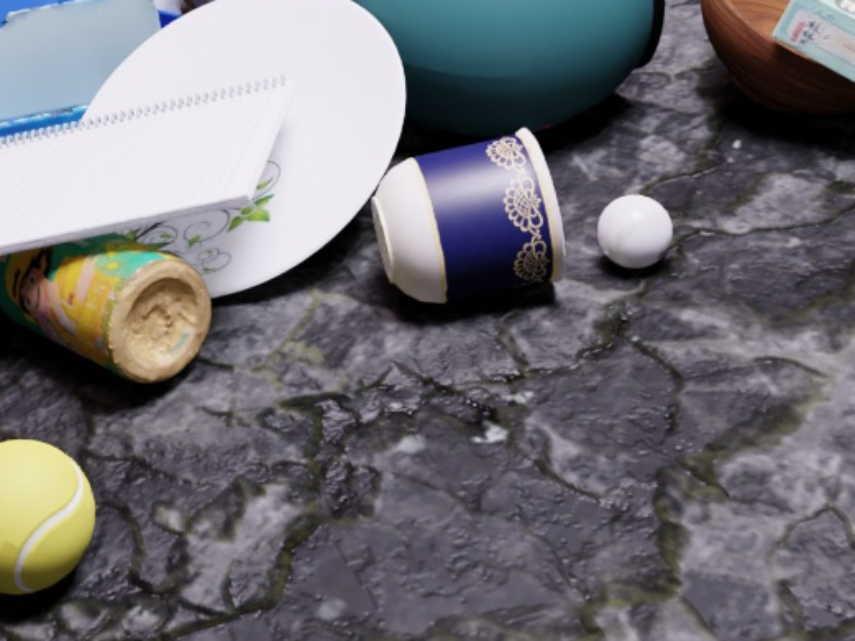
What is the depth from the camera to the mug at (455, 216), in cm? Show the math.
Opposite edges: (377, 243), (558, 201)
Physical span across the line of sight: about 10.2 cm
Apparent span = sqrt((558 - 377)^2 + (243 - 201)^2) = 186 px
Focal length: about 1510 px
Distance from the camera = focal length * physical span / apparent span = 1510 * 10.2 / 186 = 82.8 cm
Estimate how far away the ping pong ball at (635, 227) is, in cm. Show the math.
Opposite edges: (596, 231), (673, 231)
Physical span across the line of sight: about 4.2 cm
Apparent span = 673 - 596 = 77 px
Distance from the camera = focal length * physical span / apparent span = 1510 * 4.2 / 77 = 82.4 cm
